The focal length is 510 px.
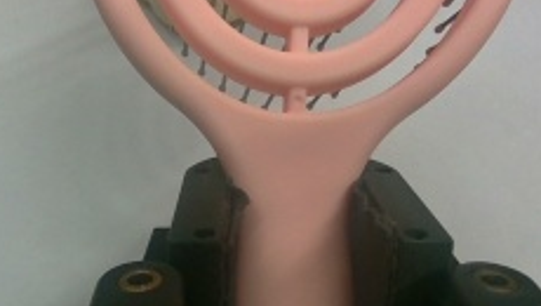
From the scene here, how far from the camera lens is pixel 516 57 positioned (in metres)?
0.24

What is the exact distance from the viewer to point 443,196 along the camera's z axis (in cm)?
19.6

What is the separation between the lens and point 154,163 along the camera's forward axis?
0.649ft

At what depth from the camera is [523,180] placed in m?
0.20

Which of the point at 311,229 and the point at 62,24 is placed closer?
the point at 311,229

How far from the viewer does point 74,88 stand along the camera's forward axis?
21.7 centimetres

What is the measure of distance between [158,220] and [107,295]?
11.9cm

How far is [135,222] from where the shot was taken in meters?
0.18

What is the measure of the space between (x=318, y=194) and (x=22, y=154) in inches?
5.98

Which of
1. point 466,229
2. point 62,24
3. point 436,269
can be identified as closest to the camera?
point 436,269

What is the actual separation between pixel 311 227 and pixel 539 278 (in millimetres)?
128

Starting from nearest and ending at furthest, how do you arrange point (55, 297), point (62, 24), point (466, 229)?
point (55, 297) < point (466, 229) < point (62, 24)

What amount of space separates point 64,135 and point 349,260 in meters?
0.15

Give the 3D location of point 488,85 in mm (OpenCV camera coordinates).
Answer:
(93, -28, 226)

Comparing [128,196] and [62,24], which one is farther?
[62,24]

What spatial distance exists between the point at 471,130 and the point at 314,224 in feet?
0.48

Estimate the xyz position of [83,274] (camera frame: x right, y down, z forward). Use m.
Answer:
(-0.065, 0.042, 0.172)

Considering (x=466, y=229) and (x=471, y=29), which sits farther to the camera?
(x=466, y=229)

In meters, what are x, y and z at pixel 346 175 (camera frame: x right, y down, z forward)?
(0.013, 0.004, 0.092)

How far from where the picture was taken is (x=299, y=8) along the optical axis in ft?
0.27

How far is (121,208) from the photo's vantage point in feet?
0.61

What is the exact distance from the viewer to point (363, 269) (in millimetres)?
85
